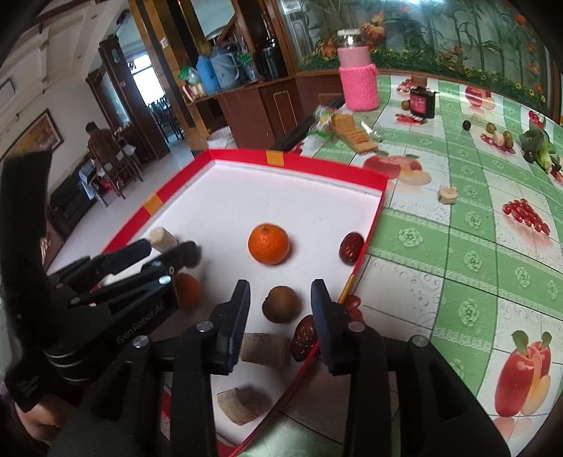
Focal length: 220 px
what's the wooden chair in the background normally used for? it's normally used for sitting on.
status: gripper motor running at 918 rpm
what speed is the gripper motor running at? the gripper motor is running at 918 rpm.
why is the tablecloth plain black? it isn't plain black, it's a green and white pattern with fruit printed on it.
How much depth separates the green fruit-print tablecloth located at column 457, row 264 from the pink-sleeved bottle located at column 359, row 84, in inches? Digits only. 8.0
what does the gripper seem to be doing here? picking up or sorting small items in a tray
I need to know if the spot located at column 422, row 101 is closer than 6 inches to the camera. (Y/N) N
